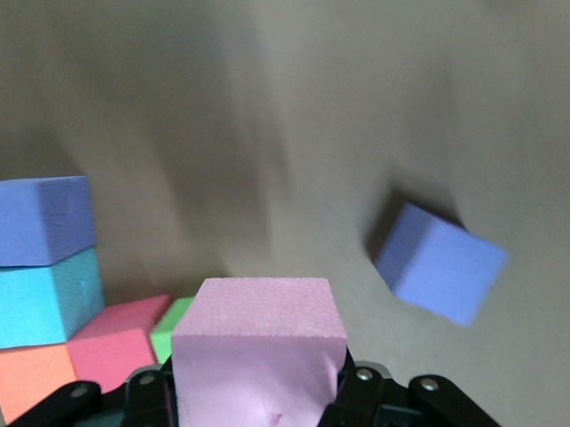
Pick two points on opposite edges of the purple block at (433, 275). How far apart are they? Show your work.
True size ~ 6.1 cm
Opposite edges: (418, 306), (458, 227)
Size in the image = sqrt((458 - 418)**2 + (306 - 227)**2) = 89 px
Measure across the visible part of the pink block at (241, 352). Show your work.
True size ~ 5.8 cm
Opposite edges: (173, 352), (345, 352)
Size in the image = 345 - 173 = 172 px
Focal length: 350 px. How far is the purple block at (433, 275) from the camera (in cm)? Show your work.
Depth = focal length * true size / size in the image = 350 * 6.1 / 89 = 24.0 cm
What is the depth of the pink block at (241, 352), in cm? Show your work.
Depth = focal length * true size / size in the image = 350 * 5.8 / 172 = 11.8 cm
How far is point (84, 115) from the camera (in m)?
0.278
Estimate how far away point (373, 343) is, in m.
0.310
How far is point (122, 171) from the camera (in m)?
0.285
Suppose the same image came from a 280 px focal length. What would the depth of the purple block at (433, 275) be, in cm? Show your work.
Depth = focal length * true size / size in the image = 280 * 6.1 / 89 = 19.2 cm
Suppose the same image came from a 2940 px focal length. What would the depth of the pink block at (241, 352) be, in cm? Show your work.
Depth = focal length * true size / size in the image = 2940 * 5.8 / 172 = 99.1 cm
